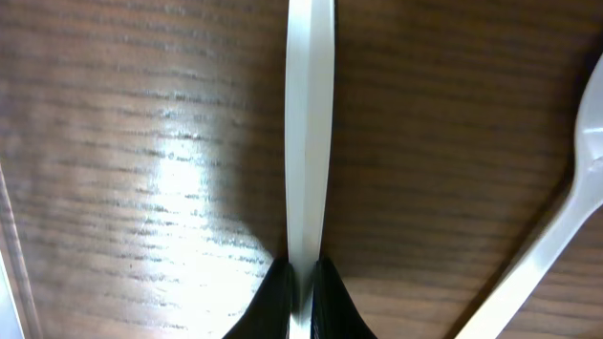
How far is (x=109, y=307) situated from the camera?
4.07 inches

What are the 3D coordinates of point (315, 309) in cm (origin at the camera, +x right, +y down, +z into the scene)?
(0.4, 3.7, 8.1)

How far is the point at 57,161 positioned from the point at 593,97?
0.139 m

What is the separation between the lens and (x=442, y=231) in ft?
0.302

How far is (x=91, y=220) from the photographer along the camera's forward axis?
0.091 m

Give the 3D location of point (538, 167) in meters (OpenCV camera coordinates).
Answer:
(0.065, -0.001, 0.084)

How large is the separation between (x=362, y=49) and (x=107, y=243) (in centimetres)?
9.2

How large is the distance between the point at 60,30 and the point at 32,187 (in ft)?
0.149

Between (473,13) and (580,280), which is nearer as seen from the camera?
(473,13)

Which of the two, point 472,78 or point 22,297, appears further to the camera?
point 22,297

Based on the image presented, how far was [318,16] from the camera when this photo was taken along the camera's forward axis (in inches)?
2.75

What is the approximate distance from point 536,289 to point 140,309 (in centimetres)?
13.1

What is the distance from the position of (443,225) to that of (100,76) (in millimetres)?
101

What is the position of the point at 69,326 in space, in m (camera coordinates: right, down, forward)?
(-0.081, 0.054, 0.107)

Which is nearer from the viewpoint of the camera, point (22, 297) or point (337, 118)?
point (337, 118)

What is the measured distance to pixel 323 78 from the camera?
75mm

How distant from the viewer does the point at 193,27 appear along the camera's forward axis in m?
0.071

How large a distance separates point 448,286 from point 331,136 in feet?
0.211

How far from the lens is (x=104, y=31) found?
0.235ft

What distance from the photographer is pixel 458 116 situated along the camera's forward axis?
7.9 centimetres

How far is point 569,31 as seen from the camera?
72 millimetres
